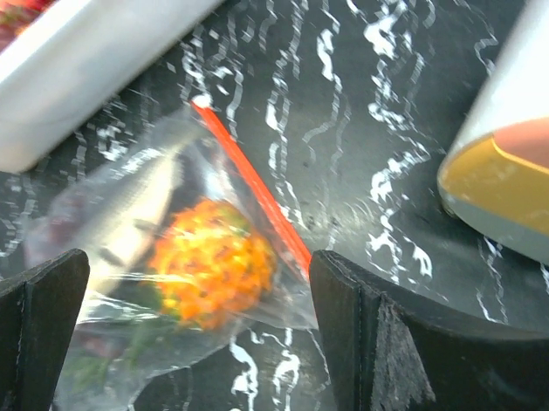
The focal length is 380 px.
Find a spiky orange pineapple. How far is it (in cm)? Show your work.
Location: (214, 259)
Opposite edges: (163, 311), (251, 224)
Size in the image = sqrt((251 - 163)^2 + (311 - 224)^2) = 124 px
Actual size: about 9.4 cm
Depth = focal length * actual size / size in the image = 380 * 9.4 / 124 = 28.8 cm
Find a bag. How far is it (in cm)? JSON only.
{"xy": [181, 229], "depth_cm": 29.1}
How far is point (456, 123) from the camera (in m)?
0.339
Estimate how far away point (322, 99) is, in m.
0.376
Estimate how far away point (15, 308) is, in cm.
9.3
